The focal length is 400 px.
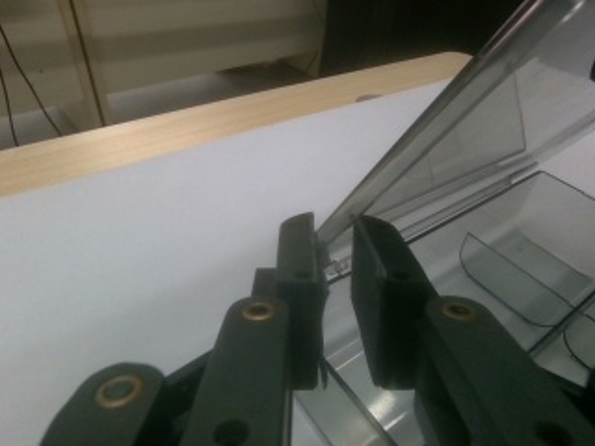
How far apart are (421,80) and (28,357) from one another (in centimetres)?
48.9

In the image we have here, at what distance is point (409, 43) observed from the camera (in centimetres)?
123.6

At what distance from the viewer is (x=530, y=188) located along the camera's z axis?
234 millimetres

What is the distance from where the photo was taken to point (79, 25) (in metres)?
1.114

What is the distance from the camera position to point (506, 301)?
20.7cm

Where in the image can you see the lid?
(467, 119)

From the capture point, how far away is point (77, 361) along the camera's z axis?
16.6 centimetres

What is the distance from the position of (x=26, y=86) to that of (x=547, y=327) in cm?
129.6

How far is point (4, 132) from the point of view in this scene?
1347mm

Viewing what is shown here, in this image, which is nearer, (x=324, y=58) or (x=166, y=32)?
(x=166, y=32)

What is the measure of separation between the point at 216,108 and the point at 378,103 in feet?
0.518

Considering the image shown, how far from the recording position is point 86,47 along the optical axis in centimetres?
116.0

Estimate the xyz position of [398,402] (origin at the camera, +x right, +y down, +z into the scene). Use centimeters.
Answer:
(4.1, 7.3, 16.3)

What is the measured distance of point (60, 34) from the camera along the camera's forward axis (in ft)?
3.582

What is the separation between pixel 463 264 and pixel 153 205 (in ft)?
0.607

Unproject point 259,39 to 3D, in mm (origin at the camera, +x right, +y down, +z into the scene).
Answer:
(-151, -728, 1591)

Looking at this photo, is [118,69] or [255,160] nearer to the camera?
[255,160]

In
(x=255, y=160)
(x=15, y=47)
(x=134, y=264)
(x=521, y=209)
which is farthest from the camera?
(x=15, y=47)
